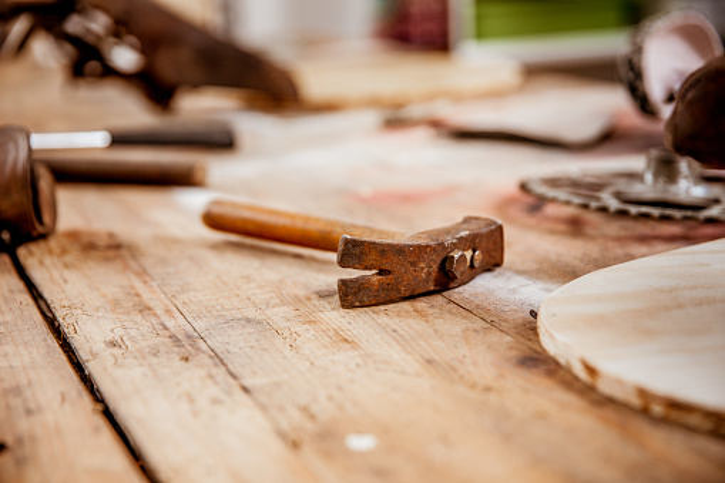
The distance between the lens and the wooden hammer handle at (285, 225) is 86.5 cm.
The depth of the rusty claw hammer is 75.5 cm.
